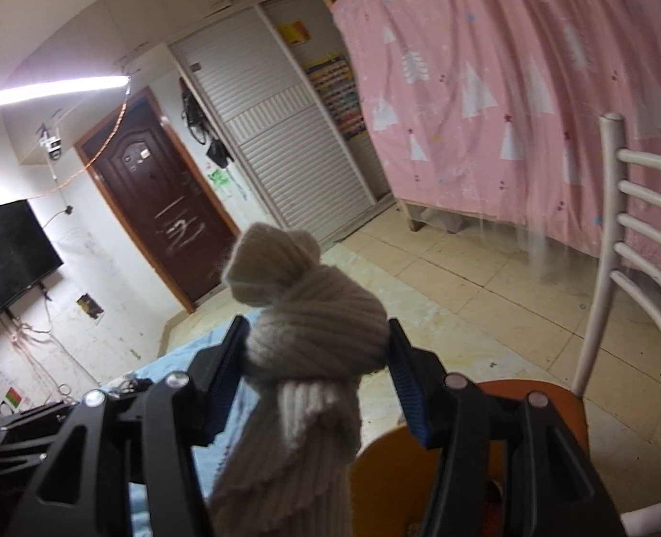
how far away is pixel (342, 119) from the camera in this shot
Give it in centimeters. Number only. 208.1
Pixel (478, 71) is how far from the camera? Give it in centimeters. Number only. 82.6
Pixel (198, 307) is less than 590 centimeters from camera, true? yes
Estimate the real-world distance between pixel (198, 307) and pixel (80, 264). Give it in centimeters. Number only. 126.0
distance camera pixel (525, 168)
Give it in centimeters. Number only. 85.6
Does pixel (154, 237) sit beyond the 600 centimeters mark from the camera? no
